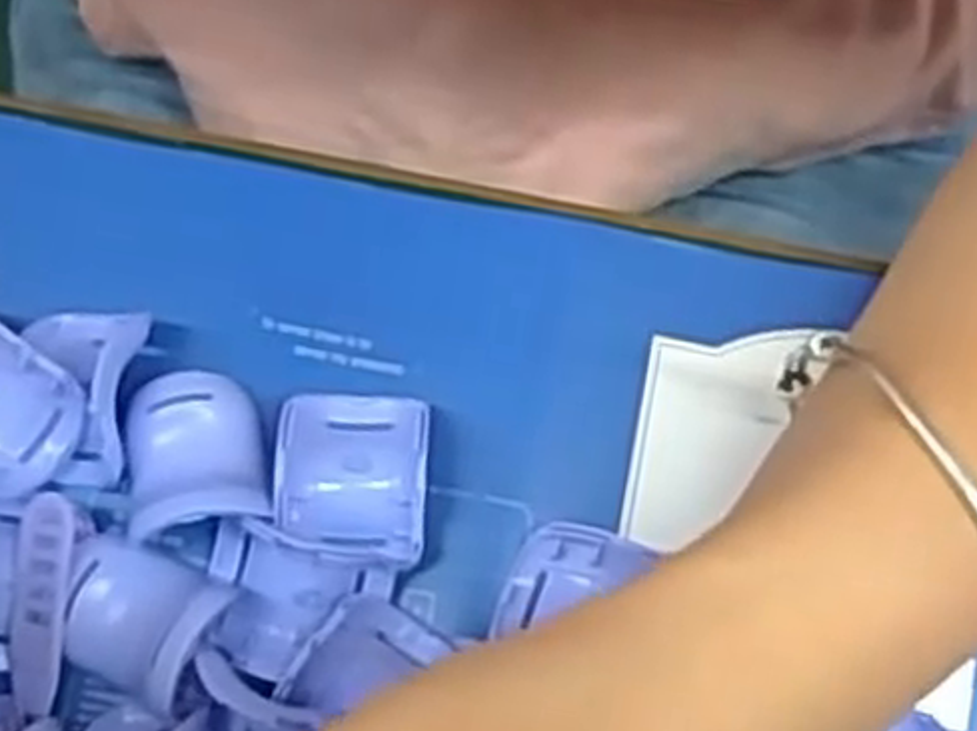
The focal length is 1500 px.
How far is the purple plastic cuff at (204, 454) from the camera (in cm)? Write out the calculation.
Endpoints: (182, 370), (182, 528)
True span: about 3.3 cm
Span in the image = 528 - 370 = 158 px
Distance = focal length * true span / span in the image = 1500 * 3.3 / 158 = 31.3 cm
